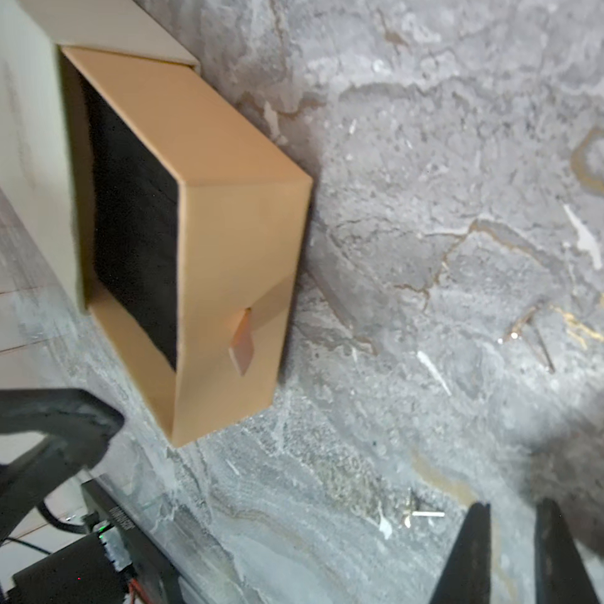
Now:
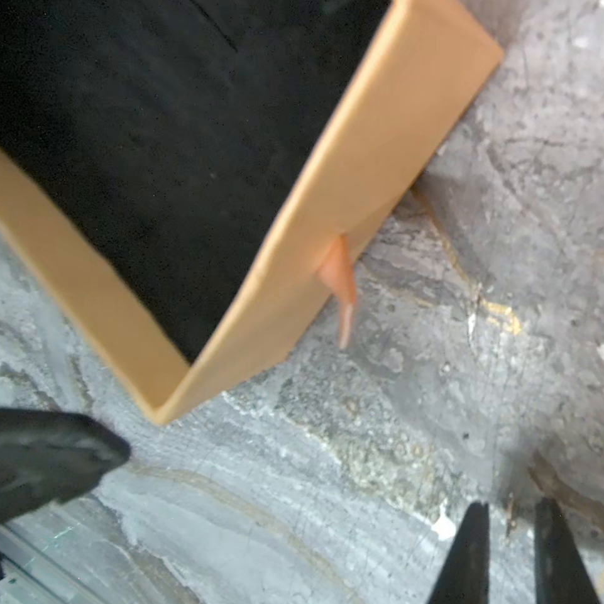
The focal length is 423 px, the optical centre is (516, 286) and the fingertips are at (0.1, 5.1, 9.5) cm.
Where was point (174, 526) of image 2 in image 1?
[257, 559]
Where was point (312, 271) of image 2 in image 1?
[236, 336]
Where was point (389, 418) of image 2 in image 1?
[336, 440]
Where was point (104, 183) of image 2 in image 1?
[157, 310]
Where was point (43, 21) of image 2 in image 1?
[125, 230]
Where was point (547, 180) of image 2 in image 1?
[360, 245]
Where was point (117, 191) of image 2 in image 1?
[163, 313]
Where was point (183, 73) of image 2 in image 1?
[174, 239]
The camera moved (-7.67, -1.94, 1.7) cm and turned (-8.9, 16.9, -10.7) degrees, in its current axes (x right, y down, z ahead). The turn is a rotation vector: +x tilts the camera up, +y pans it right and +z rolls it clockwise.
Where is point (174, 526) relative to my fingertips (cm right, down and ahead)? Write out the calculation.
Same point in image 1: (257, 559)
Lens distortion: small
Without the rotation = (257, 559) rotated by (8.9, -16.9, 10.7) degrees = (22, 462)
Disparity in x = 22 − 174 = -152 px
Pixels from centre = 22 − 516 = -494 px
Depth = (focal length × move right − pixels from centre × move ahead) / disparity = (423 × (-7.67) − (-494) × 1.7) / (-152) = (-3244.41 − (-839.8)) / (-152) = -2404.61 / (-152) = 15.8 cm
Right of the camera ≈ -12.8 cm
Down from the camera ≈ 8.4 cm
Offset = (right, down, depth) − fingertips = (-12.8, 8.4, 15.8) − (0.1, 5.1, 9.5) = (-12.9, 3.3, 6.3) cm
Between the fingers? no
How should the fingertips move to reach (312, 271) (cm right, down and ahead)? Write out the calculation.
Same point in image 1: (236, 336)
Lens distortion: small
Without the rotation = (236, 336) rotated by (8.9, -16.9, 10.7) degrees = (4, 192)
Disparity in x = 4 − 312 = -308 px
Pixels from centre = 4 − 516 = -512 px
Depth = (focal length × move right − pixels from centre × move ahead) / disparity = (423 × (-7.67) − (-512) × 1.7) / (-308) = (-3244.41 − (-870.4)) / (-308) = -2374.01 / (-308) = 7.7 cm
Right of the camera = (x − centre x) × depth / focal length = (312 − 516) × 7.7 / 423 = -3.7 cm
Down from the camera = (y − centre y) × depth / focal length = (271 − 286) × 7.7 / 423 = -0.3 cm
Offset = (right, down, depth) − fingertips = (-3.7, -0.3, 7.7) − (0.1, 5.1, 9.5) = (-3.8, -5.4, -1.8) cm
Between the fingers? no
